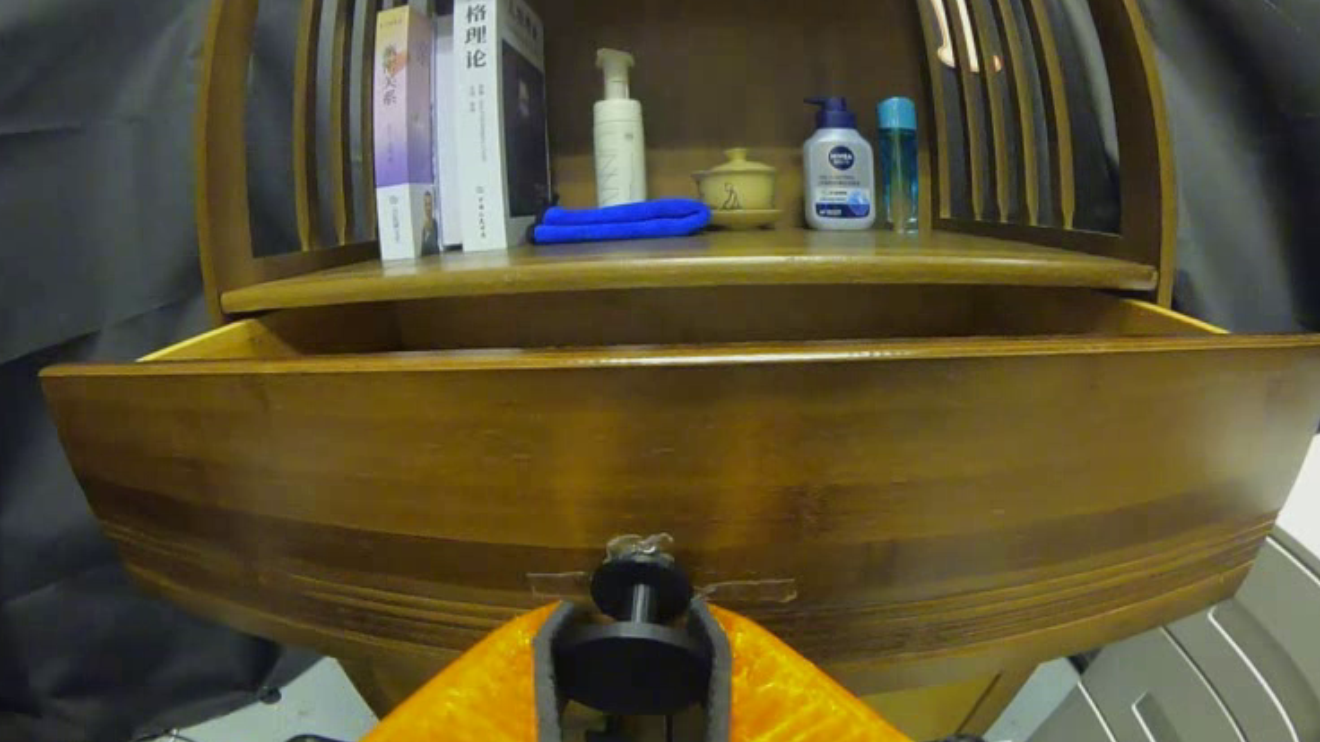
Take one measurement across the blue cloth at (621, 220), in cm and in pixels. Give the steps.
True size ≈ 13.2 cm
Edges: (534, 225), (710, 215)
Size in the image = √((710 − 534)² + (225 − 215)²) = 176 px
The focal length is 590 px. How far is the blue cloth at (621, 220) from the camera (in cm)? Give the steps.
Distance = focal length × true size ÷ size in the image = 590 × 13.2 ÷ 176 = 44.2 cm
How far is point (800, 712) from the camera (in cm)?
8.8
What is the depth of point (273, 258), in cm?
32.8
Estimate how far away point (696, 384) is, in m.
0.140
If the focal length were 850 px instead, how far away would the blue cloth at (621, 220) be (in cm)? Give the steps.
Distance = focal length × true size ÷ size in the image = 850 × 13.2 ÷ 176 = 63.8 cm
